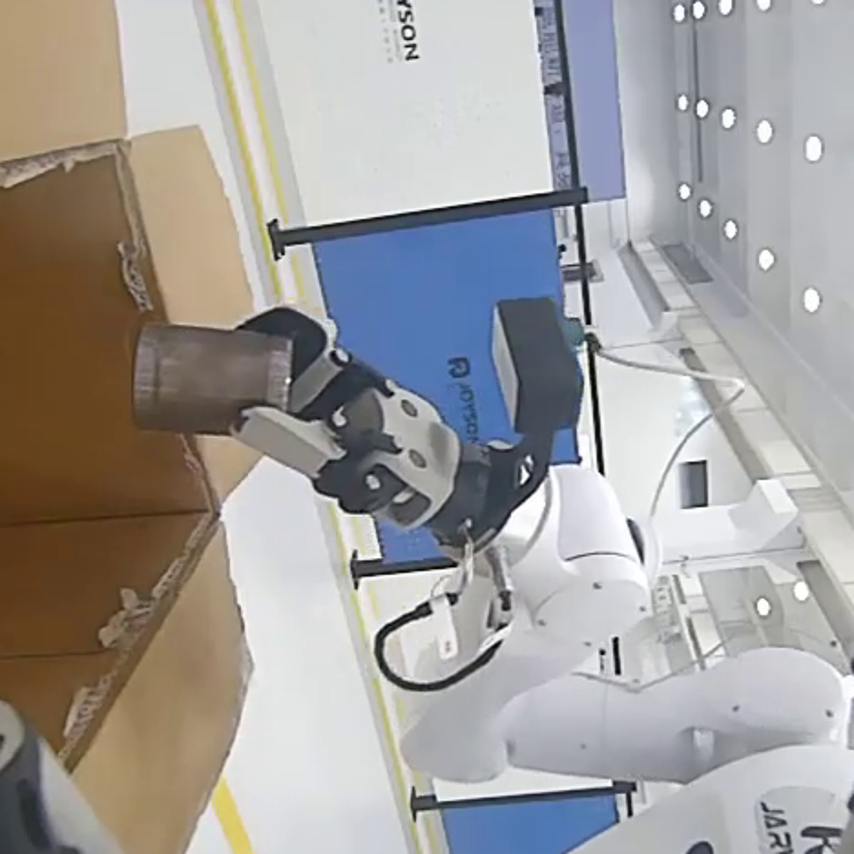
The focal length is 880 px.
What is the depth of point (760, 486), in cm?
797.9
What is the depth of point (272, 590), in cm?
289.4
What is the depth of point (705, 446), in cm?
825.7
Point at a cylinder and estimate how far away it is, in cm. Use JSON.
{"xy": [196, 374], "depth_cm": 40.1}
